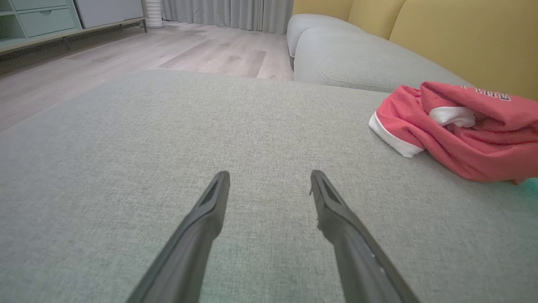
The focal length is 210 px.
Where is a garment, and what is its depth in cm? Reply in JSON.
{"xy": [462, 143], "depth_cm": 17.6}
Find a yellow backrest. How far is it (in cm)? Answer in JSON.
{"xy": [462, 38], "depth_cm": 78.1}
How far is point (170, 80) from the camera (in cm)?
33.9
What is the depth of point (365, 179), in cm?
18.2
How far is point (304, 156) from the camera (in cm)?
19.9
